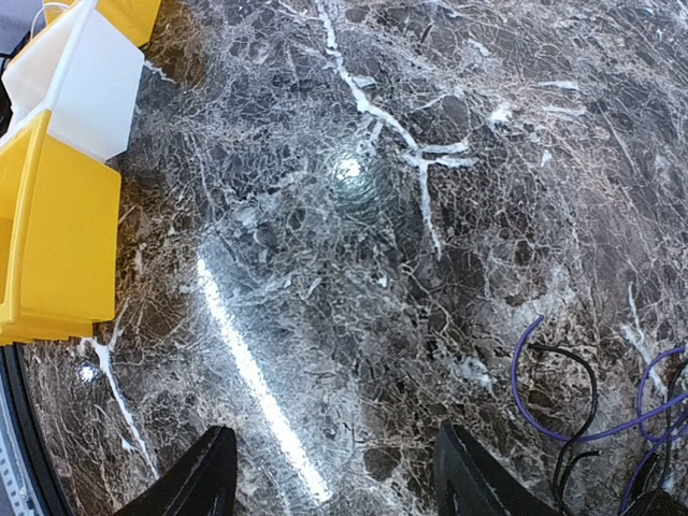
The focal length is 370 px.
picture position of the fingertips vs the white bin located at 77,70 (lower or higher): lower
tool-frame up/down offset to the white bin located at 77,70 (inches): 4.8 up
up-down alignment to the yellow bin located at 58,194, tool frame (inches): 1.9 up
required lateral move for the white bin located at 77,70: left
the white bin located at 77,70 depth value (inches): 7.0
